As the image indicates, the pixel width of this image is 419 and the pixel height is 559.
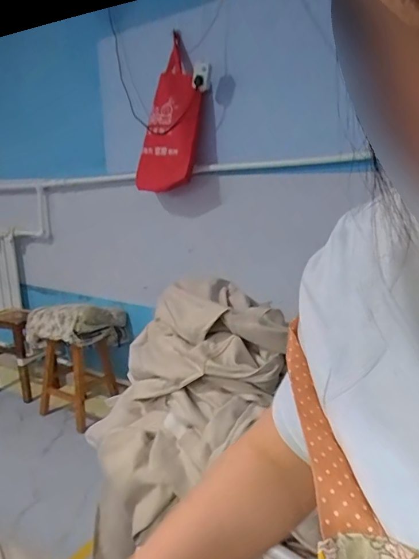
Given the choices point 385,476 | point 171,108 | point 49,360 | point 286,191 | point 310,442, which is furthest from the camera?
point 49,360

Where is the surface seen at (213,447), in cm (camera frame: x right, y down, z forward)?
(0.6, 28.3, 74.1)

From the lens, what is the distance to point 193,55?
5.038ft

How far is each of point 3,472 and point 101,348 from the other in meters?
0.629

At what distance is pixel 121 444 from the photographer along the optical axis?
0.823m

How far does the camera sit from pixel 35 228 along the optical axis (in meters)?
2.256

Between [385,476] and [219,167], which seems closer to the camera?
[385,476]

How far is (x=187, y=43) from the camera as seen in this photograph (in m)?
1.520

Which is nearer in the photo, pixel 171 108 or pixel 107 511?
pixel 107 511

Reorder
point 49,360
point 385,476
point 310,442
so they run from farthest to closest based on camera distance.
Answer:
point 49,360, point 310,442, point 385,476

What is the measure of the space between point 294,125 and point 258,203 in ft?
1.185

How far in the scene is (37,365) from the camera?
2420 mm

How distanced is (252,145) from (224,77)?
0.268 meters

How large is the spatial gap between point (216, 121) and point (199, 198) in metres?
0.284

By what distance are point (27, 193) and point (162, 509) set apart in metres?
1.773

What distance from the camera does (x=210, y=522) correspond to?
37.1cm

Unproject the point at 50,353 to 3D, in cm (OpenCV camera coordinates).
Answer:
(-71.8, 33.4, 199.7)

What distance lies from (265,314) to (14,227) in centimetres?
186.0

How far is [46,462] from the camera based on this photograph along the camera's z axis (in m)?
1.639

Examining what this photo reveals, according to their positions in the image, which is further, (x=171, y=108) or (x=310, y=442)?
(x=171, y=108)

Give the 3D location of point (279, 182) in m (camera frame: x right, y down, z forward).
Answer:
(0.277, -0.384, 1.753)

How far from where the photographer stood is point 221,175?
5.486 ft

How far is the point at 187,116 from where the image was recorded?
1.573 metres
